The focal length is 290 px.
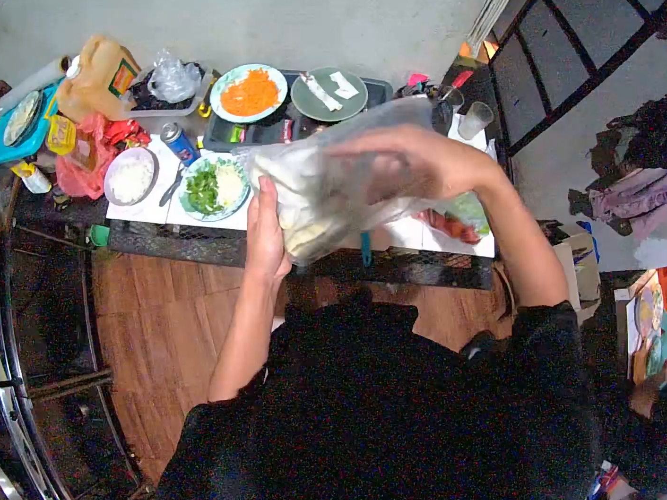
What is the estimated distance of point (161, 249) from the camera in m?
0.75

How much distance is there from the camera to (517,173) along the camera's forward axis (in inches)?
65.20

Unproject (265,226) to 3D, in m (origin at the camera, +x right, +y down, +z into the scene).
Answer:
(-0.078, -0.027, 0.328)

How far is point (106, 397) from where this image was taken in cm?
117.6

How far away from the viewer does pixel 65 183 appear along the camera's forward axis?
625 millimetres

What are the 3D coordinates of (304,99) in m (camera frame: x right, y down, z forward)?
(-0.074, -0.411, 0.715)

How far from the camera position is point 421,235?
2.664 feet

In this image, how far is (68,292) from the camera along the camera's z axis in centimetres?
116.9

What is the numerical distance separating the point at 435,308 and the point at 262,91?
53.78 inches

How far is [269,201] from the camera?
0.32 metres

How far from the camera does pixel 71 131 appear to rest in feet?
1.91

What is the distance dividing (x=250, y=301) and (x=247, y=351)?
0.07 m

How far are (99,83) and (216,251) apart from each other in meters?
0.67

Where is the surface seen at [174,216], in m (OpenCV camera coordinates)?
(-0.458, -0.098, 0.750)

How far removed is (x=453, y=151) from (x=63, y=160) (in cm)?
105.9

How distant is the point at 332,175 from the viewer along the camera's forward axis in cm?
33.8
